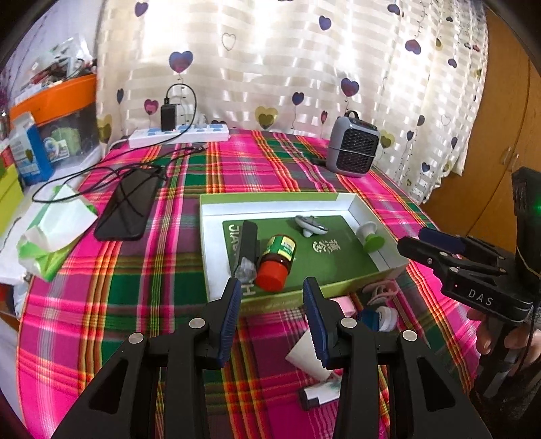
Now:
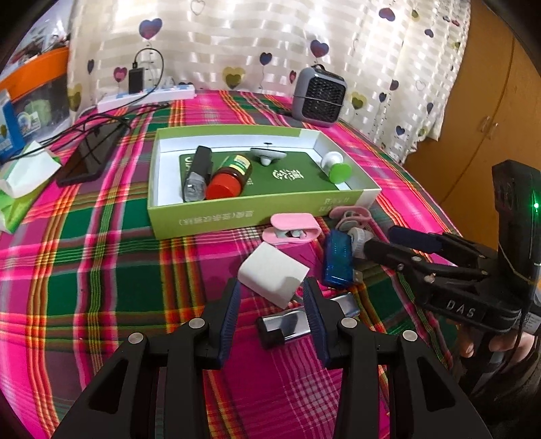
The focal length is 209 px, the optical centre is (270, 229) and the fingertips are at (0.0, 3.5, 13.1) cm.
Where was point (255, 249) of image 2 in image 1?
[301, 335]
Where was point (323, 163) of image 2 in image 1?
[357, 229]
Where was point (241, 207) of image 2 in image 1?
[290, 299]
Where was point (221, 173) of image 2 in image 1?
[270, 260]
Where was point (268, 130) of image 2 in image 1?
[308, 195]
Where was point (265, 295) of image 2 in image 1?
[308, 372]
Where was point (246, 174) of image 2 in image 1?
[292, 258]
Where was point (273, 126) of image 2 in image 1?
[311, 188]
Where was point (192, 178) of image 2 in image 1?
[243, 266]
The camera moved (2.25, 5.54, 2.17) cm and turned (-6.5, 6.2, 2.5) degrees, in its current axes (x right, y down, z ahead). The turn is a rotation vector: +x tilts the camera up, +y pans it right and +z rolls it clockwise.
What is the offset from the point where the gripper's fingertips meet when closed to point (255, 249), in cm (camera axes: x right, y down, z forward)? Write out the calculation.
Same point in image 1: (301, 335)
Lens distortion: too large to triangulate
Depth ≈ 14.3 cm
Right of the camera = (x − centre x) × depth / focal length = (255 − 270) × 14.3 / 209 = -1.0 cm
Down from the camera = (y − centre y) × depth / focal length = (249 − 229) × 14.3 / 209 = 1.4 cm
From the fingertips = (right, down, depth) − fingertips = (-1.0, 1.4, 14.3) − (0.0, 3.5, 13.1) = (-1.0, -2.1, 1.2) cm
Is that point where the fingertips would close? no
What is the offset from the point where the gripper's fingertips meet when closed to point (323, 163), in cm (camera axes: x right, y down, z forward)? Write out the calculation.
Same point in image 1: (357, 229)
Lens distortion: too large to triangulate
Depth ≈ 25.9 cm
Right of the camera ≈ 7.0 cm
Down from the camera ≈ -8.7 cm
From the fingertips = (right, down, depth) − fingertips = (7.0, -8.7, 25.9) − (0.0, 3.5, 13.1) = (7.0, -12.2, 12.8) cm
Is that point where the fingertips would close? no
